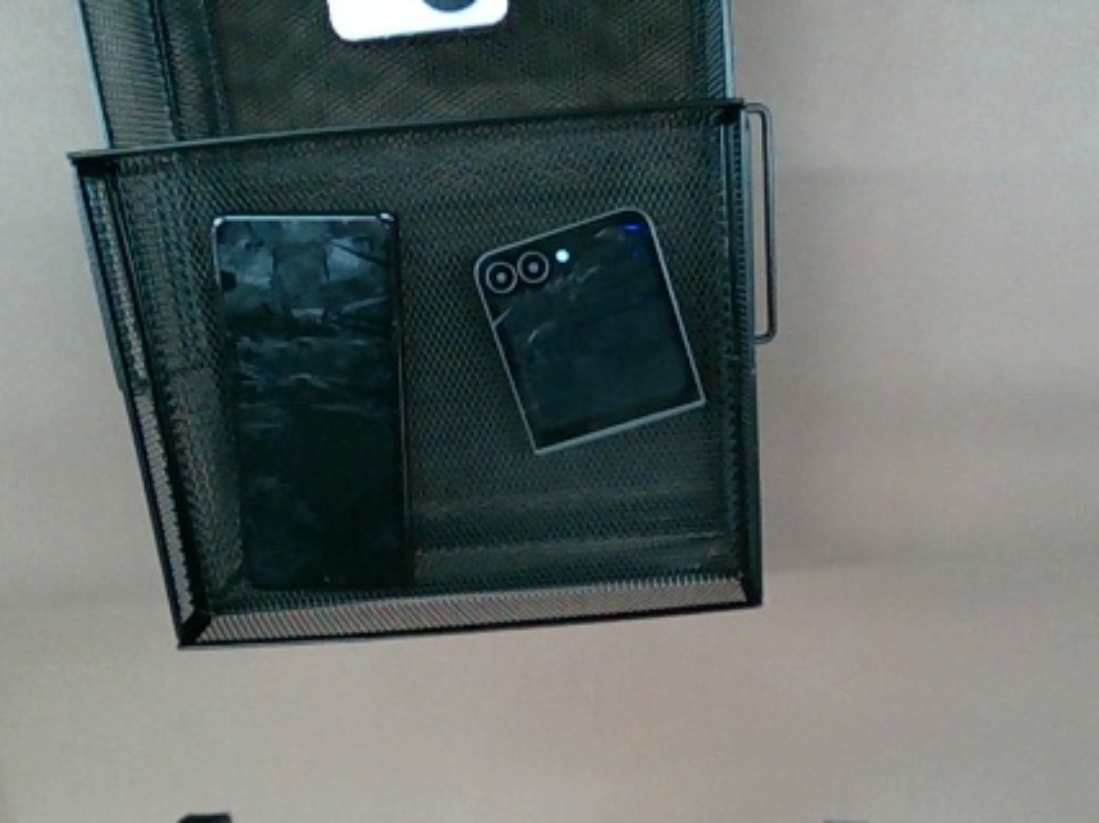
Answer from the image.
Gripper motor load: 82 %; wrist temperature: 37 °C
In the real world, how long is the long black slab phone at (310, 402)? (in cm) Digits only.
15.4

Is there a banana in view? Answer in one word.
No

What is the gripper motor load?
82 %

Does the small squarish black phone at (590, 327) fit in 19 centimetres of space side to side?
Yes.

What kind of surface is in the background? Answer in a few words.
A plain beige surface

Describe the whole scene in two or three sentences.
A black mesh tray with a wire handle on one side holds a long dark slab phone and a smaller, squarish dark phone with two camera lenses. Another mesh section at the top holds a white object that is only partly in view. The background is plain beige.

